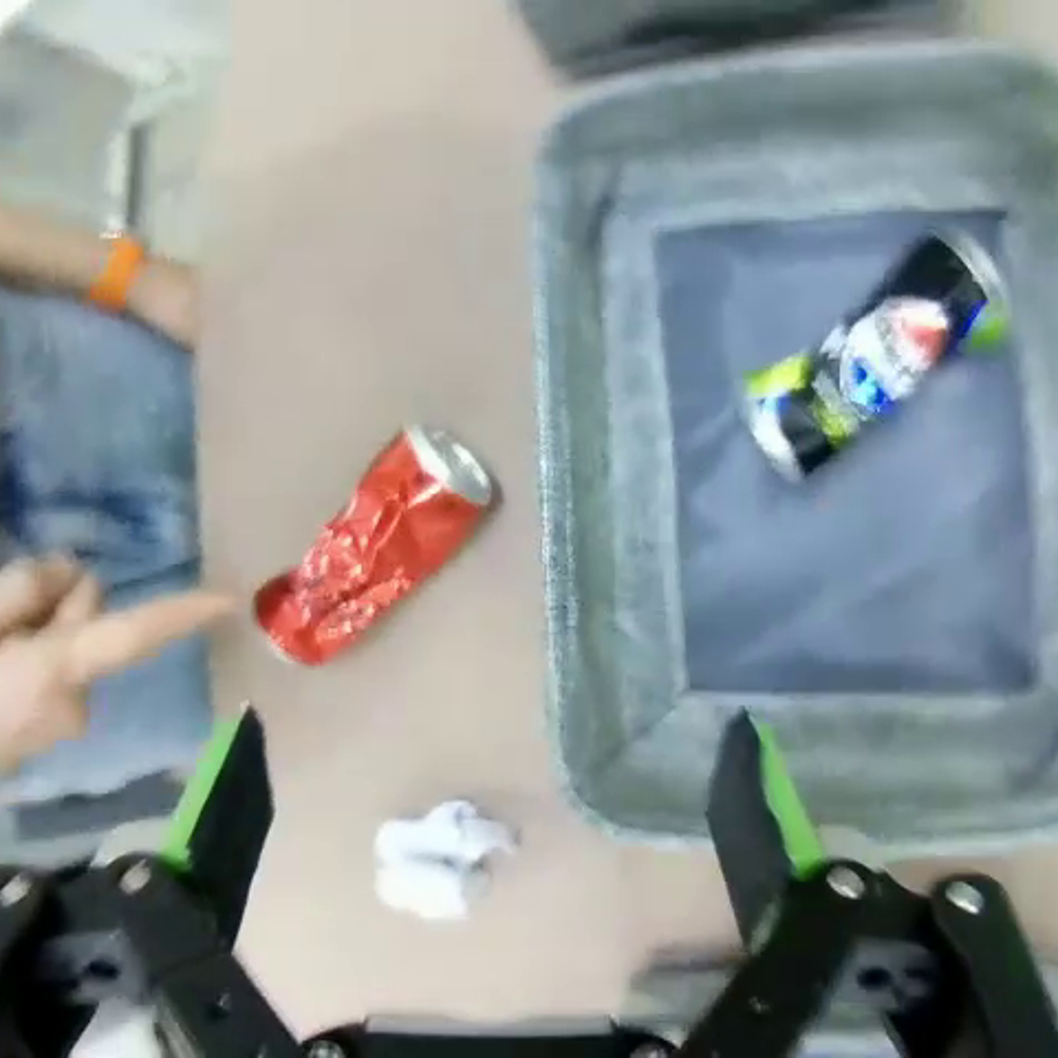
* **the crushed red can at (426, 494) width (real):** 5 cm
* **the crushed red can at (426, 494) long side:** 13 cm
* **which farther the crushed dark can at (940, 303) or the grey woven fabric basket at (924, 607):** the grey woven fabric basket
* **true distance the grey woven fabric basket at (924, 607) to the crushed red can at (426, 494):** 22 cm
